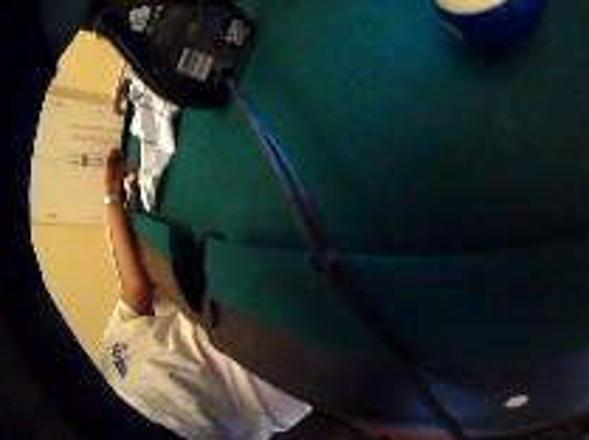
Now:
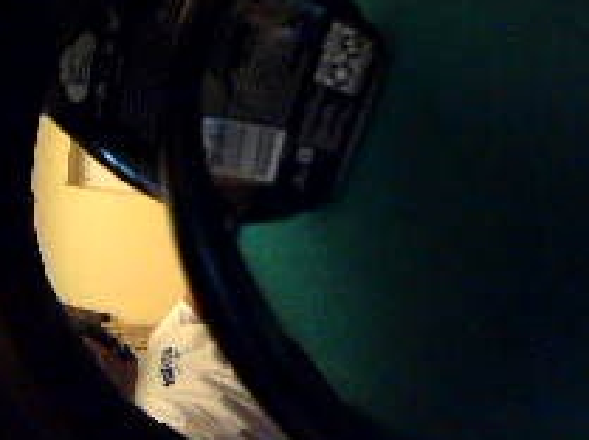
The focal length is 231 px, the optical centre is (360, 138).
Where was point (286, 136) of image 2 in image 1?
[212, 60]
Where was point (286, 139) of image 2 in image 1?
[212, 61]
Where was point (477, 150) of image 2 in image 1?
[278, 58]
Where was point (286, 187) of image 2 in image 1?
[209, 84]
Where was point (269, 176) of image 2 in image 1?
[203, 76]
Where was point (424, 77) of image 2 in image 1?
[266, 40]
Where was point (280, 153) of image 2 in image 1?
[208, 70]
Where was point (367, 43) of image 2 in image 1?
[247, 27]
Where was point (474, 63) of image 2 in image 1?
[281, 31]
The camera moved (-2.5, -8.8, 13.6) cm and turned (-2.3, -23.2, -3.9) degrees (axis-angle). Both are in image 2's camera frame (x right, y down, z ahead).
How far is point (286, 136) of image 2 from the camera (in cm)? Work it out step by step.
Match in image 1: (212, 60)
Lens distortion: too large to triangulate
Depth ≈ 9.0 cm
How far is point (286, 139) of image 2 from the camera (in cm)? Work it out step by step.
Match in image 1: (212, 61)
Lens distortion: too large to triangulate
Depth ≈ 9.1 cm
